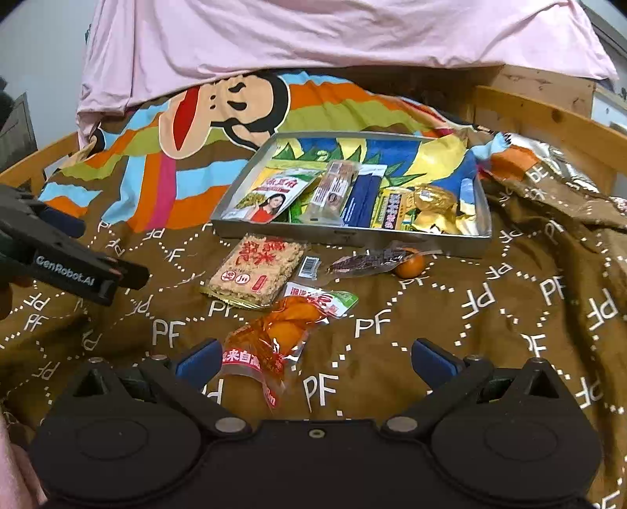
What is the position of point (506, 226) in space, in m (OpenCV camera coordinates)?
(0.240, -0.056, 0.313)

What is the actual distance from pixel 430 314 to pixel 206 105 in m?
0.62

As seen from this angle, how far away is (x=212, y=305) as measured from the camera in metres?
0.29

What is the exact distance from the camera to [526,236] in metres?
0.28

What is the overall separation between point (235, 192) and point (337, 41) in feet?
1.50

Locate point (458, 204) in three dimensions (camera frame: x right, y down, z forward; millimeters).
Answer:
(197, -92, 368)

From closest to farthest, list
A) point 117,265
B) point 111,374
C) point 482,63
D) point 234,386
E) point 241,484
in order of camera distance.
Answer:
point 241,484 → point 111,374 → point 117,265 → point 234,386 → point 482,63

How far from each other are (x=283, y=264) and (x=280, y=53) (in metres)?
0.57

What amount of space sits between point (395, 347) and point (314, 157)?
15.43 inches

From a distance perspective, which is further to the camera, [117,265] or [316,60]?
[316,60]

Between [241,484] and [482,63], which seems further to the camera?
[482,63]

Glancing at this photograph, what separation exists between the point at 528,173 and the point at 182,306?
470 millimetres

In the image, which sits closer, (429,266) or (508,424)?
(508,424)

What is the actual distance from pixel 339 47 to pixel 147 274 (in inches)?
25.38

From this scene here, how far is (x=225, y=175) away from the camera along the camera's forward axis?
453mm

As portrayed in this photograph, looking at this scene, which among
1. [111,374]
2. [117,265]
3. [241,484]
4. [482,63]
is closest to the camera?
[241,484]

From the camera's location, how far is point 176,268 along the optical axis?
337 millimetres

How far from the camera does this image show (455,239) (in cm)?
29.3

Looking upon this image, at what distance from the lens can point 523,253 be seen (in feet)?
0.88

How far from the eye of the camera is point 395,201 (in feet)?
1.23

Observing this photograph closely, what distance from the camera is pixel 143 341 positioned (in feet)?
0.73

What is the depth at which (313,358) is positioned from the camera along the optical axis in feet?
0.74

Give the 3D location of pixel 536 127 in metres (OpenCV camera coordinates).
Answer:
(0.404, -0.263, 0.378)
